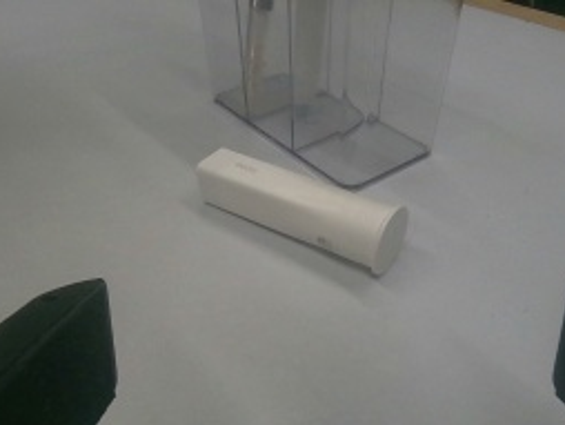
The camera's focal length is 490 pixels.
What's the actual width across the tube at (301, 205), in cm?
approximately 2.3 centimeters
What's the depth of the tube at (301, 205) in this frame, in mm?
approximately 182 millimeters
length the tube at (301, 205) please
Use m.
approximately 0.090 meters
